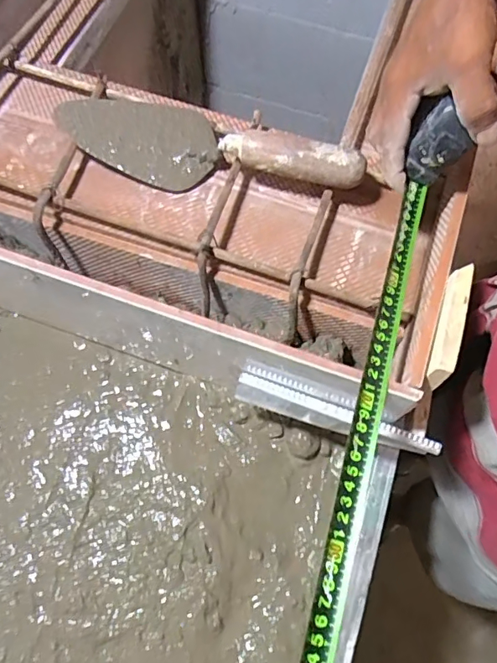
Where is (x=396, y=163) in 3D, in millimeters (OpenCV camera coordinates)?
(117, -132, 388)

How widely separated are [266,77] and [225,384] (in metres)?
0.79

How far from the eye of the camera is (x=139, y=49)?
0.84 m

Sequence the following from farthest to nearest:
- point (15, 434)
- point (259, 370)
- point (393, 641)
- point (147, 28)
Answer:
point (393, 641) > point (147, 28) > point (15, 434) > point (259, 370)

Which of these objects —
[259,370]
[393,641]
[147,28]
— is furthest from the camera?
[393,641]

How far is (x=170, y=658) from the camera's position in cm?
42.0

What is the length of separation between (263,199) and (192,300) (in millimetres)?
127

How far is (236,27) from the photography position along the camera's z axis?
960mm

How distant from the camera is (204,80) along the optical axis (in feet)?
3.67

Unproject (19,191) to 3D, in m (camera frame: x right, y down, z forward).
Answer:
(-0.219, -0.134, 0.471)

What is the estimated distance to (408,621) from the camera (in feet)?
3.32

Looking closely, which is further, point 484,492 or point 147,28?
point 147,28

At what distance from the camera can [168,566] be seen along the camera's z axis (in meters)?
0.44

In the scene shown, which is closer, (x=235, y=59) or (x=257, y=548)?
(x=257, y=548)

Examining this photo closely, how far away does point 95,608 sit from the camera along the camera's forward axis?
0.43 m

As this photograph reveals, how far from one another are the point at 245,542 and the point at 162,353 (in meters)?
0.20

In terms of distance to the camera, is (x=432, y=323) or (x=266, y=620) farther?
(x=266, y=620)

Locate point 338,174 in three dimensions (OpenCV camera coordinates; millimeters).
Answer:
(80, -140, 439)

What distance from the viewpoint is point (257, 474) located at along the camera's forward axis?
47.7 centimetres

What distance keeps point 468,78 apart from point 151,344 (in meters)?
0.36

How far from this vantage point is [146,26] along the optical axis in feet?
2.67

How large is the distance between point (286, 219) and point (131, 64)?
22.04 inches

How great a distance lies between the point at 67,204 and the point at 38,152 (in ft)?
0.29
